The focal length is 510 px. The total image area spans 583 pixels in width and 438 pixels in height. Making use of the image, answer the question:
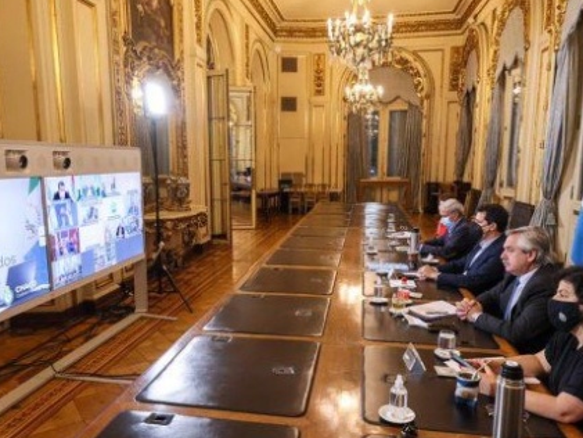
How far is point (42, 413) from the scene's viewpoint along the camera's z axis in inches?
102

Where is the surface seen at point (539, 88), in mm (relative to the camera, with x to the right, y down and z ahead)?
(2841, -1490, 6166)

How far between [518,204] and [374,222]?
2.12 m

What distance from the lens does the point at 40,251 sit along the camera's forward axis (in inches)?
111

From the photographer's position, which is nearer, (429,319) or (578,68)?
(429,319)

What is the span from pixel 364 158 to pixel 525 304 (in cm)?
1081

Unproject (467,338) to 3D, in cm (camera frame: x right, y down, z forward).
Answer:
(69, 47, 203)

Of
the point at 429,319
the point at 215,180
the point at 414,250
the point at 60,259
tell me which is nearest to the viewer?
the point at 429,319

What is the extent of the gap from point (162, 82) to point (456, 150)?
745cm

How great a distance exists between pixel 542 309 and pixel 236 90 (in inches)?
293

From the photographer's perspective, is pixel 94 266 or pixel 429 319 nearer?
pixel 429 319

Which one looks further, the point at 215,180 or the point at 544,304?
the point at 215,180

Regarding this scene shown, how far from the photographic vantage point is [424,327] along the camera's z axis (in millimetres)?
2119

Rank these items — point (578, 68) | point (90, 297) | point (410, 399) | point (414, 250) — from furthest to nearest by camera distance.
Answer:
point (578, 68), point (90, 297), point (414, 250), point (410, 399)

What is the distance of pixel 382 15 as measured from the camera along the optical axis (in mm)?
11288

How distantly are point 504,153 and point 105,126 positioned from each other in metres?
5.81

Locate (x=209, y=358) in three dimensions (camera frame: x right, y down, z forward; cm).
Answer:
(-29, 49, 175)

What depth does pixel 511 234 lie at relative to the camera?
2438mm

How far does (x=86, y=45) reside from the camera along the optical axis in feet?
14.0

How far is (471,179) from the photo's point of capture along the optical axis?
10.4 m

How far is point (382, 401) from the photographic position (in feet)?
4.75

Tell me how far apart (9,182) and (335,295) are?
176 cm

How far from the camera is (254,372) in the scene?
164 centimetres
